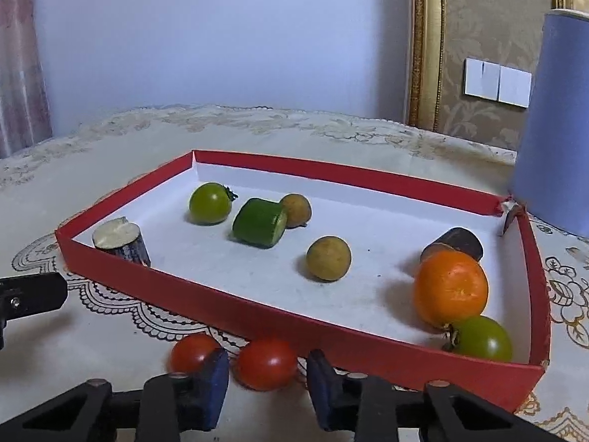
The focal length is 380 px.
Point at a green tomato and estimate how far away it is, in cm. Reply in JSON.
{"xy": [210, 203], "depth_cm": 29.1}
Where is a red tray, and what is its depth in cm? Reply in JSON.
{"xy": [151, 279], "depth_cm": 20.6}
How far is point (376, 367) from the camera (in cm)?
16.5
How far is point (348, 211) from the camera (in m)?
0.32
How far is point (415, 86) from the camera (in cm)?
74.5
